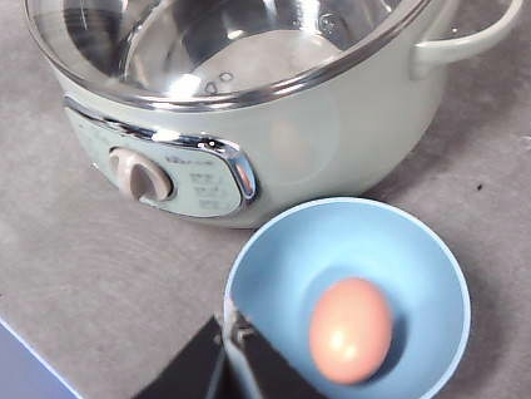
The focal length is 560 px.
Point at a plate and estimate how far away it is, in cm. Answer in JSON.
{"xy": [428, 249], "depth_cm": 29.7}
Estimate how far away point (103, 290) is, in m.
0.379
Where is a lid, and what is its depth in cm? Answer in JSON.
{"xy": [232, 8], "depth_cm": 43.2}
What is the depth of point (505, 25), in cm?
26.3
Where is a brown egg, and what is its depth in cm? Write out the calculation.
Position in the image: (351, 329)
Edges: (351, 277), (351, 384)
Span in pixels = 384 - 277 = 107 px
Real span ≈ 5.6 cm
Distance from the camera = focal length × real span / span in pixels = 560 × 5.6 / 107 = 29.3 cm
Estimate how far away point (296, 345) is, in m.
0.320
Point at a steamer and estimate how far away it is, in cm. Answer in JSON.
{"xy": [319, 133], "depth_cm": 28.3}
